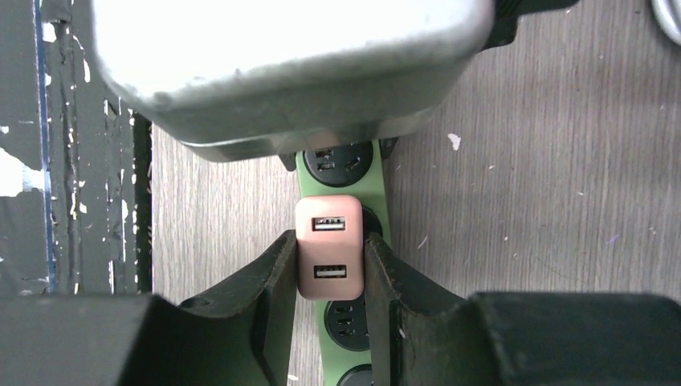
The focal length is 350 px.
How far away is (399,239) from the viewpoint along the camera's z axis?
0.217 metres

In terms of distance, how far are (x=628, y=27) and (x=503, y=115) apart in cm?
8.4

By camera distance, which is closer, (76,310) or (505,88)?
(76,310)

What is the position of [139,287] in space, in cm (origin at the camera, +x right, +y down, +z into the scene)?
(-13.2, 6.1, 23.2)

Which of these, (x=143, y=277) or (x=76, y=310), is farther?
(x=143, y=277)

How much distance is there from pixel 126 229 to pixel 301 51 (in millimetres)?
236

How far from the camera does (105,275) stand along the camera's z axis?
0.231 m

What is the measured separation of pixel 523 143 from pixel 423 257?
9.1 cm

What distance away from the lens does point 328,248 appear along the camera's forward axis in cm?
13.1

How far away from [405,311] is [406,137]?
0.161 meters

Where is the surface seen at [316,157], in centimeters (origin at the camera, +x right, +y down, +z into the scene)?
(-1.0, -2.1, 18.1)

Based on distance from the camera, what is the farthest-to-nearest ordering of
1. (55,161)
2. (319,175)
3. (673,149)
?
(55,161)
(673,149)
(319,175)

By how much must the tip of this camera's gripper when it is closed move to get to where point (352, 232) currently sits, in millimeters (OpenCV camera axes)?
(9, -5, -18)

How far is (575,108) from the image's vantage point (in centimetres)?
20.4

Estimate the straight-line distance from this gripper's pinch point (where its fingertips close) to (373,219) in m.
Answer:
0.037

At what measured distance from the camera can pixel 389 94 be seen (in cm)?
4.4

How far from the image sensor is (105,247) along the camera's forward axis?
0.229 m

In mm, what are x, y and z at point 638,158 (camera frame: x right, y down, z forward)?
(179, -23, 204)

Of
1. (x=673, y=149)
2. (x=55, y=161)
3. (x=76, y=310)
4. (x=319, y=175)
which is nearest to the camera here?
(x=76, y=310)

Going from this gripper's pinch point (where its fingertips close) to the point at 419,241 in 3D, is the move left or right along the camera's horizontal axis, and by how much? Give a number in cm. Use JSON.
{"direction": "right", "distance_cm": 5.5}

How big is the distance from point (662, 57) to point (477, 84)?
0.105m

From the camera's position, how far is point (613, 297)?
0.033 metres

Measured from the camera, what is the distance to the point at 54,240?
0.754 ft

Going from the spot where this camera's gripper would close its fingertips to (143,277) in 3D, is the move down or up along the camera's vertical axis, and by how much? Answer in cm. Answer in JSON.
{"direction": "down", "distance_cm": 3.6}

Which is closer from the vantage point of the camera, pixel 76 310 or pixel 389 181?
pixel 76 310

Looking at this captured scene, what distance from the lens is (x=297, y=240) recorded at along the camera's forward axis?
130mm

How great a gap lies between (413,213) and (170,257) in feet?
0.527
